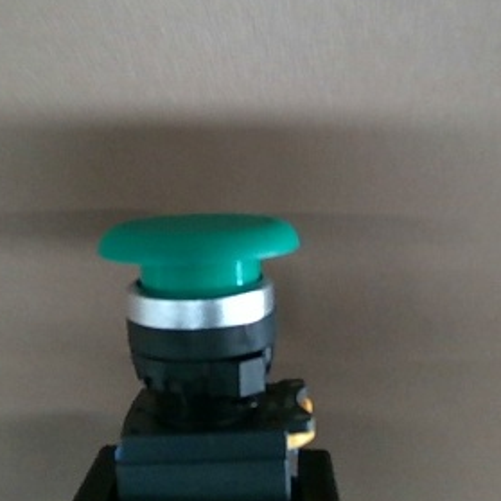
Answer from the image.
real length of the green-capped black-bodied button at (191, 254) = 3.4 cm
the green-capped black-bodied button at (191, 254) observed depth = 12.7 cm
